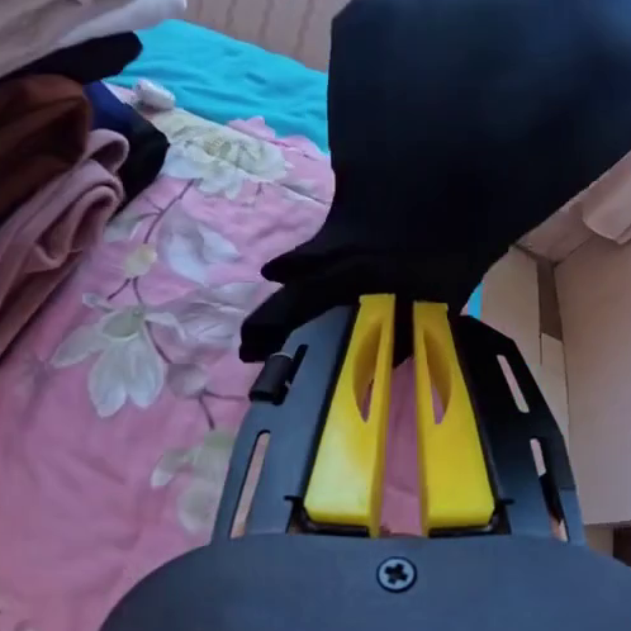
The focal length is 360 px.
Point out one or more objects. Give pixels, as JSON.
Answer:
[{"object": "pink floral quilt", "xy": [27, 485]}, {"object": "folded black pants", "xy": [502, 105]}]

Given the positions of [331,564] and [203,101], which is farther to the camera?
[203,101]

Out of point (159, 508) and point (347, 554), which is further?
point (159, 508)

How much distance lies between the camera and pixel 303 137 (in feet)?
1.21

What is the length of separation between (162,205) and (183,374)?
0.480 ft

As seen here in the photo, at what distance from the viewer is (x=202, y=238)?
0.906ft

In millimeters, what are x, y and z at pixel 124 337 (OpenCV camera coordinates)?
(-128, 15, 228)

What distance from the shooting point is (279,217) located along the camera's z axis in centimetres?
30.2

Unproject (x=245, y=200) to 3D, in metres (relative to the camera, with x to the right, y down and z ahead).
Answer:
(-0.064, -0.097, 0.304)

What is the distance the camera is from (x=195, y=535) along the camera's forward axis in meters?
0.18

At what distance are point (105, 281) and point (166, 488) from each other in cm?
14.6

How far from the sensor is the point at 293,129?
374mm

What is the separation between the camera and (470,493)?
6.1 cm

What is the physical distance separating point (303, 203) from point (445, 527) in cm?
29.4

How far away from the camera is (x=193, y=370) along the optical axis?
22.6cm

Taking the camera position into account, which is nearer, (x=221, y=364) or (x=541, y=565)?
(x=541, y=565)

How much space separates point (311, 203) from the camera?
317 mm

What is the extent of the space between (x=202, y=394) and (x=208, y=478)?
51 mm
